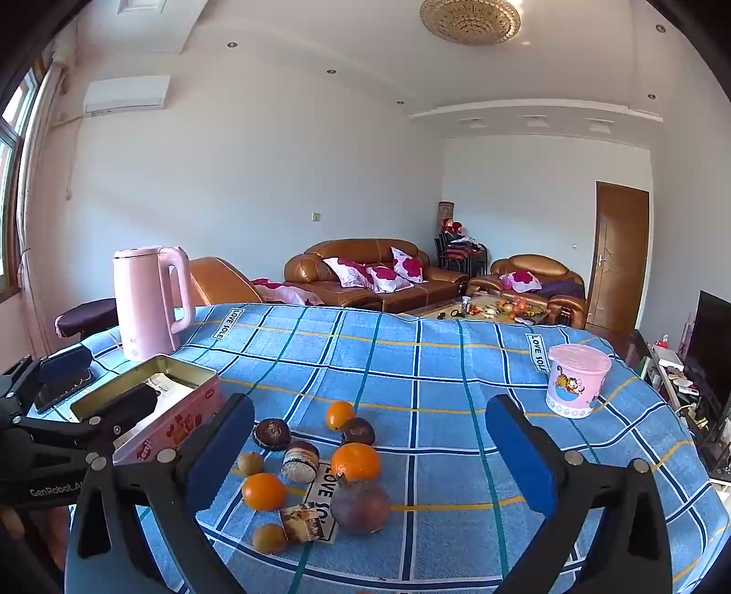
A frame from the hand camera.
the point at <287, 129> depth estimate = 231.3 centimeters
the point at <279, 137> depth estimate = 228.6 centimeters
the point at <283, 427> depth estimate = 27.8 centimeters
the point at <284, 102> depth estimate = 218.0 centimeters
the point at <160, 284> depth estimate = 42.5 centimeters
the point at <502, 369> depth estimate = 42.9 centimeters
